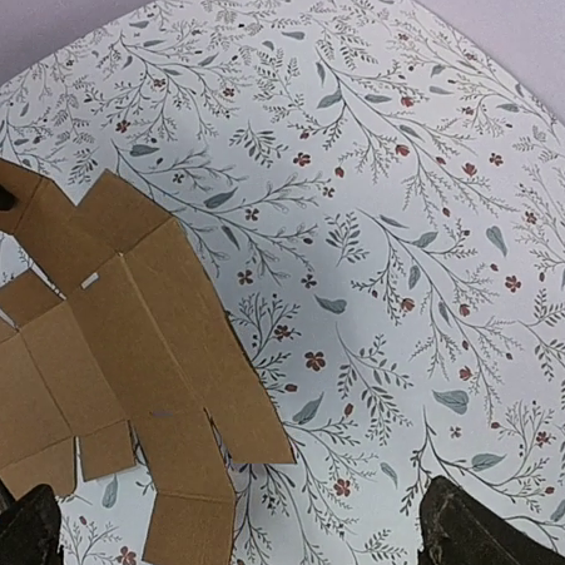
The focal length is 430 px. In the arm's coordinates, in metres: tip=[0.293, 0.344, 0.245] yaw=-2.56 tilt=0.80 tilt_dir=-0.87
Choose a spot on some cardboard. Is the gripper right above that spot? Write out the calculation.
Cardboard: pixel (134, 350)
Spot straight below the gripper: (277, 466)
Error right in the image ≈ -0.085 m
Error up in the image ≈ 0.078 m
Image right, in the arm's axes = (cos(yaw), sin(yaw)) = (cos(-2.56), sin(-2.56)) = (-0.836, -0.549)
Image up, in the arm's axes = (-sin(yaw), cos(yaw)) = (0.549, -0.836)
Move = error right × image right + error up × image up = -0.085 × (-0.836, -0.549) + 0.078 × (0.549, -0.836) = (0.114, -0.019) m
Goal = tip + move = (0.293, 0.344) + (0.114, -0.019) = (0.407, 0.325) m
Distance to move = √(0.114² + (-0.019)²) = 0.116 m
Lined up (within 0.02 m)? 0.116 ≥ 0.02, so no
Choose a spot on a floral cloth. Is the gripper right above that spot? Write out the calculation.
Floral cloth: pixel (412, 243)
Spot straight below the gripper: (277, 466)
Error right in the image ≈ 0.132 m
Error up in the image ≈ 0.183 m
Image right, in the arm's axes = (cos(yaw), sin(yaw)) = (cos(-2.56), sin(-2.56)) = (-0.836, -0.549)
Image up, in the arm's axes = (-sin(yaw), cos(yaw)) = (0.549, -0.836)
Move = error right × image right + error up × image up = 0.132 × (-0.836, -0.549) + 0.183 × (0.549, -0.836) = (-0.010, -0.225) m
Goal = tip + move = (0.293, 0.344) + (-0.010, -0.225) = (0.283, 0.119) m
Distance to move = √((-0.010)² + (-0.225)²) = 0.225 m
Lined up (within 0.02 m)? 0.225 ≥ 0.02, so no
